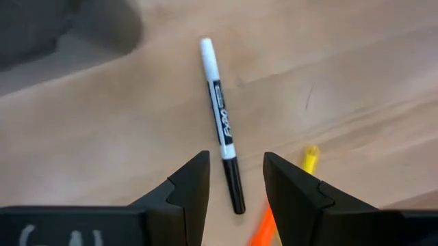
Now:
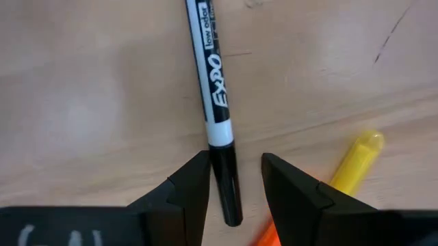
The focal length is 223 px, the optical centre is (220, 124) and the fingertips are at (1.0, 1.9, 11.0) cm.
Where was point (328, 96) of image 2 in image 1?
[285, 128]
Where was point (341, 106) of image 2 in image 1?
[292, 133]
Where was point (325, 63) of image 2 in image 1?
[280, 111]
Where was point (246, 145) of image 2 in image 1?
[244, 160]
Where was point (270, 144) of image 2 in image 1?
[258, 158]
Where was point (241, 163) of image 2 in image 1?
[242, 172]
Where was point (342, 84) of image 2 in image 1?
[291, 121]
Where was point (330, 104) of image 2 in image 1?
[286, 133]
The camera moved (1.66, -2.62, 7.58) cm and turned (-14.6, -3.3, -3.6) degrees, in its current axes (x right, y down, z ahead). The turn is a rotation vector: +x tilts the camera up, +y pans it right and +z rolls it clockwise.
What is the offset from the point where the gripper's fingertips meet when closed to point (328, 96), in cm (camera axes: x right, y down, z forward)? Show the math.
Match in image 1: (285, 128)
Lens distortion: small, but the point shifts too little to triangulate reliably
Depth ~ 9.6 cm
Right of the camera = (x - centre x) * depth / focal length = (328 - 220) * 9.6 / 223 = 4.6 cm
Down from the camera = (y - centre y) * depth / focal length = (96 - 124) * 9.6 / 223 = -1.2 cm
From the fingertips = (right, down, depth) - fingertips = (4.6, -1.2, 9.6) - (1.0, 1.9, 11.0) = (3.6, -3.1, -1.4) cm
Would the fingertips close on that exact spot? no
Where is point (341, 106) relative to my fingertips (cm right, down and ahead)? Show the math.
Match in image 1: (292, 133)
Lens distortion: small
With the camera's turn undone = (292, 133) rotated by (14.6, 3.3, 3.6) degrees = (309, 80)
Disparity in x = 309 - 341 = -32 px
Pixels from centre = 309 - 220 = 89 px
Depth = (focal length * move right - pixels from centre * move ahead) / disparity = (223 * 1.66 - 89 * 7.58) / (-32) = (370.18 - 674.62) / (-32) = -304.44 / (-32) = 9.5 cm
Right of the camera = (x - centre x) * depth / focal length = (341 - 220) * 9.5 / 223 = 5.2 cm
Down from the camera = (y - centre y) * depth / focal length = (106 - 124) * 9.5 / 223 = -0.8 cm
From the fingertips = (right, down, depth) - fingertips = (5.2, -0.8, 9.5) - (1.0, 1.9, 11.0) = (4.2, -2.7, -1.5) cm
Would the fingertips close on that exact spot? no
